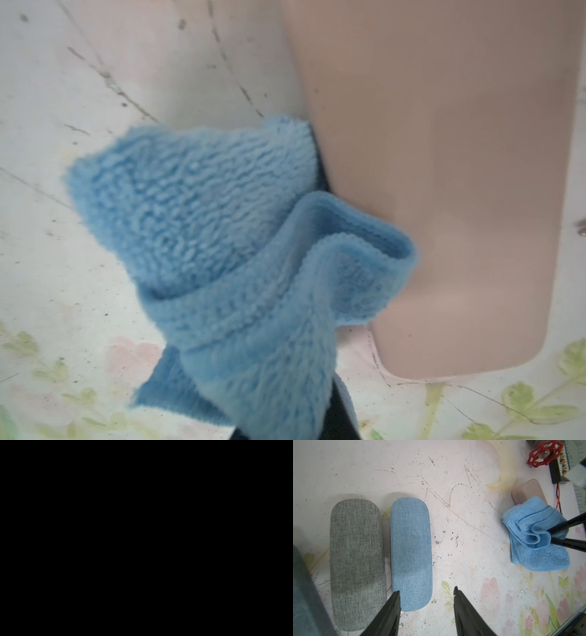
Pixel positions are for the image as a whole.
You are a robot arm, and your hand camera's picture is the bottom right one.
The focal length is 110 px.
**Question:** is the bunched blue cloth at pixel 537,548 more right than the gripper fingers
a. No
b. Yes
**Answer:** b. Yes

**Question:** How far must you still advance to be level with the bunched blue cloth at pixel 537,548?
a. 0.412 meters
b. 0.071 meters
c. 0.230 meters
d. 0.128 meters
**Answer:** d. 0.128 meters

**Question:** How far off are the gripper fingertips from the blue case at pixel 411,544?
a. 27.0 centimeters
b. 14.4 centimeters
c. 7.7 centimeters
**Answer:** c. 7.7 centimeters

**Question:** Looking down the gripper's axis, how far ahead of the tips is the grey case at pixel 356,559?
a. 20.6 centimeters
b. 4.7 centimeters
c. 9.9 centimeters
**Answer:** b. 4.7 centimeters

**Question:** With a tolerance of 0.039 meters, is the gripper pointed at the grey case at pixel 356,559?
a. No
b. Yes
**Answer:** a. No

